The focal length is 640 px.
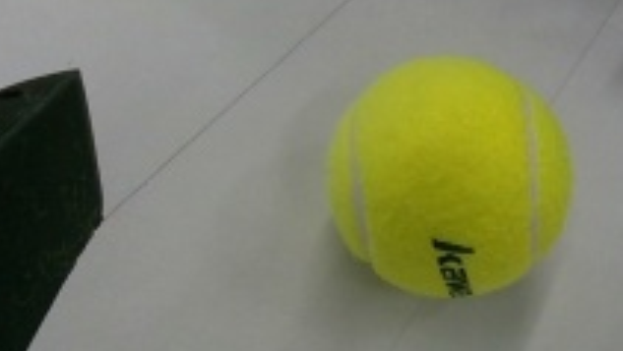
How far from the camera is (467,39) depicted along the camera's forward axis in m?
0.261

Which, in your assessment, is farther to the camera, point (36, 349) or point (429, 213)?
point (36, 349)

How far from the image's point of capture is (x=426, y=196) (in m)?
0.152

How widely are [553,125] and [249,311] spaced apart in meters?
0.100

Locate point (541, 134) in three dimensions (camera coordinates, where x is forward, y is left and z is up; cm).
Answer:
(15.8, -5.8, 1.0)

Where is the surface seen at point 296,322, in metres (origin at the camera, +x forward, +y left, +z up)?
(0.188, 0.004, -0.043)

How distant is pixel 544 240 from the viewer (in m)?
0.162

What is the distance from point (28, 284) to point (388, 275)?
0.348ft

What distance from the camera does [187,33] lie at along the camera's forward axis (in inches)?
9.59

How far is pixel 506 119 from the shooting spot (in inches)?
6.04

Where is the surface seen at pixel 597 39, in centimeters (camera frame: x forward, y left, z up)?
(27.1, -12.5, 5.9)

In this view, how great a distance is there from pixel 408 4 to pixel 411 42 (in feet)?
0.074

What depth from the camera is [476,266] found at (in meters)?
0.158

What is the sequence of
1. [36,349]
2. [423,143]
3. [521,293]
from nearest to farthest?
1. [423,143]
2. [36,349]
3. [521,293]

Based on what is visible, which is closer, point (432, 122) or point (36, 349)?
point (432, 122)

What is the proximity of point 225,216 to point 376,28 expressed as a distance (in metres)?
0.106

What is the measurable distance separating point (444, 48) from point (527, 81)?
0.036 m

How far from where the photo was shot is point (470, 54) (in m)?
0.257

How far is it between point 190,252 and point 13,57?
0.100 meters

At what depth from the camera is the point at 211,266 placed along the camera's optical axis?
0.636 feet

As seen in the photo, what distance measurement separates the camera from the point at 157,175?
20.9 centimetres

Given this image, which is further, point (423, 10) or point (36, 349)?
point (423, 10)

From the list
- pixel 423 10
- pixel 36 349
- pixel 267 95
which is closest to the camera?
pixel 36 349
